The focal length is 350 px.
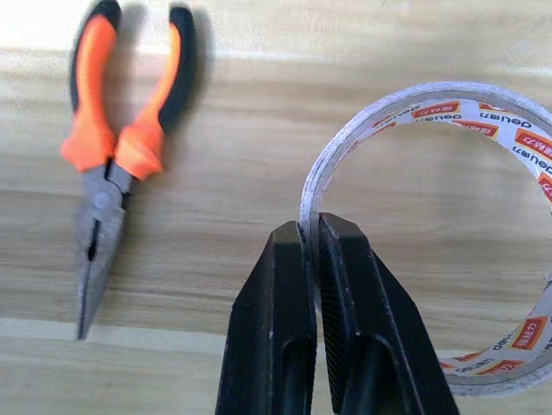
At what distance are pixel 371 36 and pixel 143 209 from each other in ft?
0.451

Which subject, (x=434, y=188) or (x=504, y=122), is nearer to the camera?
(x=504, y=122)

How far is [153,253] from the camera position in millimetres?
157

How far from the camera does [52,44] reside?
0.571ft

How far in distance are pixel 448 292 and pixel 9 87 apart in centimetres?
22.9

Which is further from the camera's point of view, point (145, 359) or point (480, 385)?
point (145, 359)

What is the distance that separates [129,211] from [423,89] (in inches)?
5.04

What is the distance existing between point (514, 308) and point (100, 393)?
18.4 cm

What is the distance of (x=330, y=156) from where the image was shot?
9.4 cm

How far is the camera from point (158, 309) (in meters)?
0.154

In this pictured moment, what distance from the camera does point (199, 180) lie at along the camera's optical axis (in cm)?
16.3

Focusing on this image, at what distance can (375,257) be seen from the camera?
0.075 metres

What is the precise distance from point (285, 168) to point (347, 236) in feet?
0.290

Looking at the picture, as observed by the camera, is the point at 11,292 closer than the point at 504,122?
No

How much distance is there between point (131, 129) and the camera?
0.498 feet

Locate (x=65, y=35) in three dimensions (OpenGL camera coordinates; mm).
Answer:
(-106, 86, -175)

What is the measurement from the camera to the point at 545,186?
12.7cm

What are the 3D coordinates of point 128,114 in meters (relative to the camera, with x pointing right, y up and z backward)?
(-0.071, 0.044, -0.167)

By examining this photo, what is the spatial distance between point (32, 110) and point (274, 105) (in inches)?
4.62

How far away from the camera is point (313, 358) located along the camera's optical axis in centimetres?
6.1

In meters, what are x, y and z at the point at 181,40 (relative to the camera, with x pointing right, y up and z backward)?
(-0.044, 0.077, -0.162)
